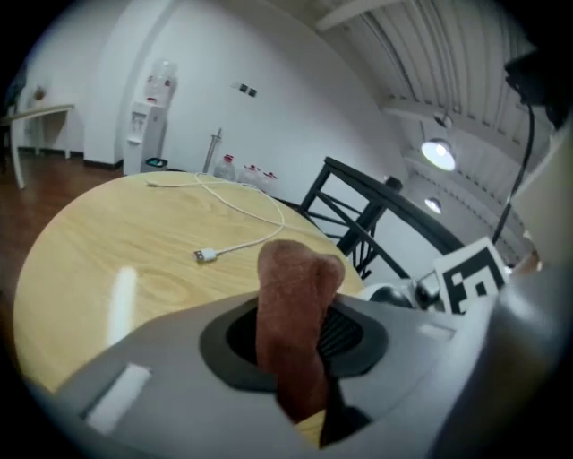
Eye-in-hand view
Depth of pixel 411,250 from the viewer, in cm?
approximately 258.3 centimetres

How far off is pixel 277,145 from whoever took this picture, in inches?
approximately 60.0 inches

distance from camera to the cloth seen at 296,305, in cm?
approximately 6.6 centimetres

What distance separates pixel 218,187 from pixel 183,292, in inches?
approximately 10.6 inches

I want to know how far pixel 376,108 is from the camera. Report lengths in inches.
approximately 59.4 inches

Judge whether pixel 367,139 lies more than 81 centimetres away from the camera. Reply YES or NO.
YES

